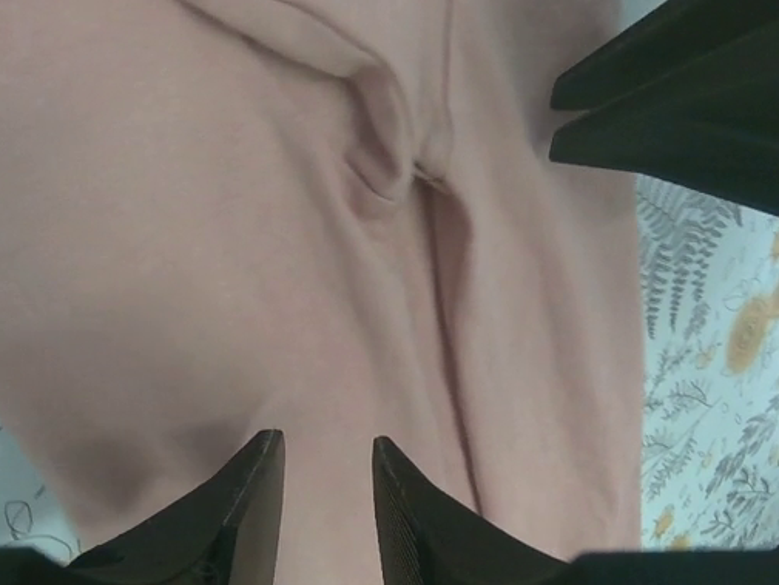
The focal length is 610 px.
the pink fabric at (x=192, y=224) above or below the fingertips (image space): above
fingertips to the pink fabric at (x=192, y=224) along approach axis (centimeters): 4.3
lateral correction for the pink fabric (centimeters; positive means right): -3.3
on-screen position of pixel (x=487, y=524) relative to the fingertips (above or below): below
